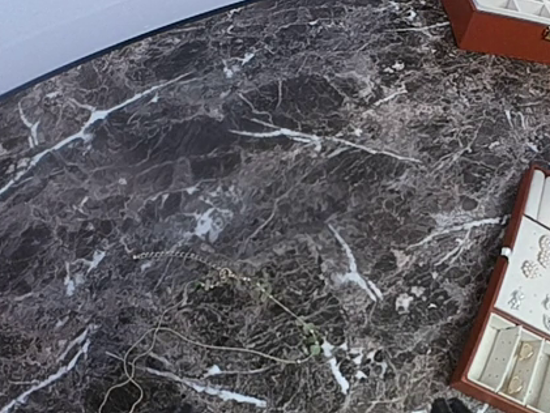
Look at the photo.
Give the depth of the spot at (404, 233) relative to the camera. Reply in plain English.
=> It's 345 millimeters away.
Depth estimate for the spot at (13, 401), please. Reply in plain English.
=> 268 millimeters.
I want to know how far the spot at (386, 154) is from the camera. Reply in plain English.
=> That's 384 millimeters.
